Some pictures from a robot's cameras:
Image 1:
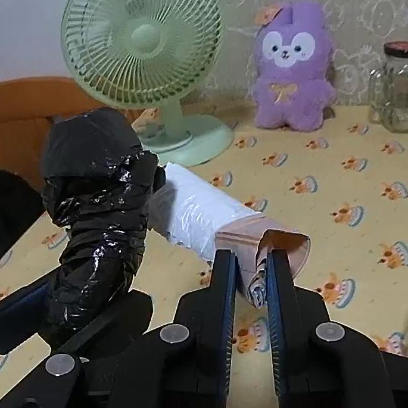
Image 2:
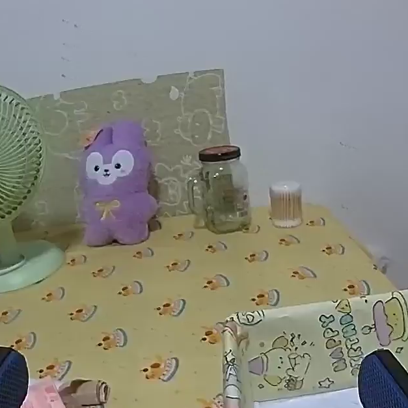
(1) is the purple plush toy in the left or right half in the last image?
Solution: left
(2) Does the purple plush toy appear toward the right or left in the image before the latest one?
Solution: right
